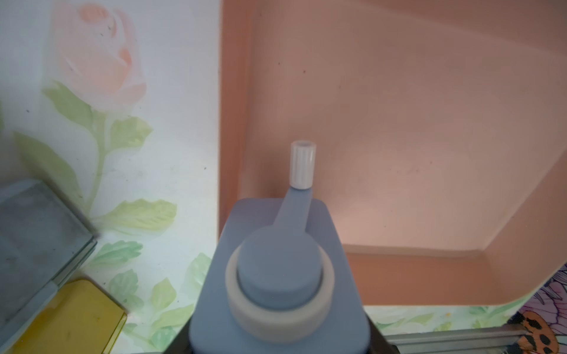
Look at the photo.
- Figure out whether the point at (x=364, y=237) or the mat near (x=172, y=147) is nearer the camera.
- The mat near (x=172, y=147) is closer to the camera.
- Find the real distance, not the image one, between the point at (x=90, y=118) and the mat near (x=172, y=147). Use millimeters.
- roughly 46 mm
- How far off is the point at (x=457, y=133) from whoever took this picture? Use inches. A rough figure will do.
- 5 in.
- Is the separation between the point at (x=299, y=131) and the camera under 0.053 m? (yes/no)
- No
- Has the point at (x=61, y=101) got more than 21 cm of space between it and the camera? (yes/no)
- No
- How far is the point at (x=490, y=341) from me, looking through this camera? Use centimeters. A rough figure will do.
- About 31 cm from the camera.
